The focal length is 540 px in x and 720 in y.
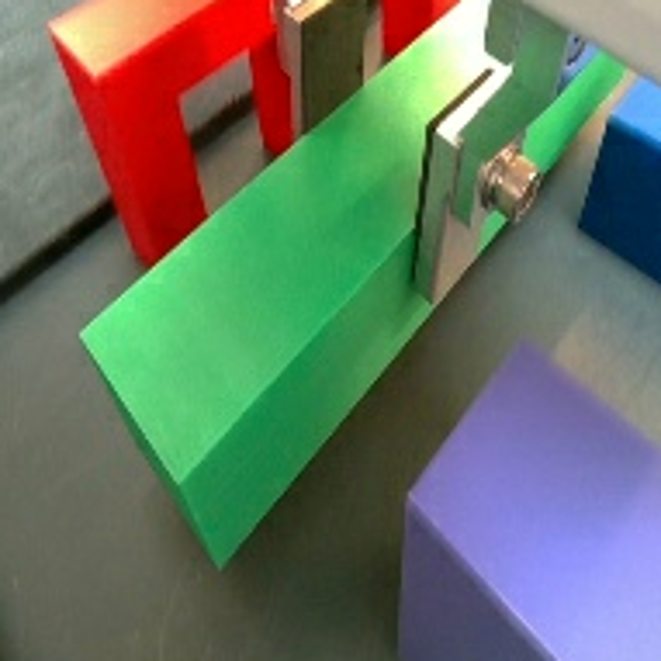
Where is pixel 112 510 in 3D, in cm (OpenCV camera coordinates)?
(-6.1, 3.8, 15.4)

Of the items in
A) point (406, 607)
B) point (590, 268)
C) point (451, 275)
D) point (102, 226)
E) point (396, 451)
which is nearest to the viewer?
point (406, 607)

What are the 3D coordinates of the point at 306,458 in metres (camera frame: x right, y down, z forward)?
(-0.006, 0.024, 0.135)

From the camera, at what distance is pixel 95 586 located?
145 millimetres

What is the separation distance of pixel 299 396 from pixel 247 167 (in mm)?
122

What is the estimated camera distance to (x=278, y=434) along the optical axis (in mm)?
118

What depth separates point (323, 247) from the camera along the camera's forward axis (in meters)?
0.121

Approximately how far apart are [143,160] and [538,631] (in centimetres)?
13.8

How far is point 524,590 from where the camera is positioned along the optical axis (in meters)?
0.071

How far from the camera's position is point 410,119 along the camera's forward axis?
0.140 m

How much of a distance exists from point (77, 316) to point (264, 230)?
0.099m

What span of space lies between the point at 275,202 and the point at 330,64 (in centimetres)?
3.6

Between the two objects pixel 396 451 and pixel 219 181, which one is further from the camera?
pixel 219 181

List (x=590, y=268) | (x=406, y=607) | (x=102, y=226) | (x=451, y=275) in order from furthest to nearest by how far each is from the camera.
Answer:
(x=102, y=226) > (x=590, y=268) > (x=451, y=275) > (x=406, y=607)

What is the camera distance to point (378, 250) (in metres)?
0.120

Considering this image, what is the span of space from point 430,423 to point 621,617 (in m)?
0.092

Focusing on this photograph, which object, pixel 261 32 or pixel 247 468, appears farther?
pixel 261 32

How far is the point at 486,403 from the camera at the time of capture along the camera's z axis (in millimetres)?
84

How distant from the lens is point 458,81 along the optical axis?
14.8cm

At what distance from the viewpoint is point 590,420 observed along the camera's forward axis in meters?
0.081

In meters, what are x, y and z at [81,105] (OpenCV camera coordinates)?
(-0.075, -0.051, 0.163)

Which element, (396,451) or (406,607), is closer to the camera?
(406,607)

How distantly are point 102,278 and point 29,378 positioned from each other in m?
0.036
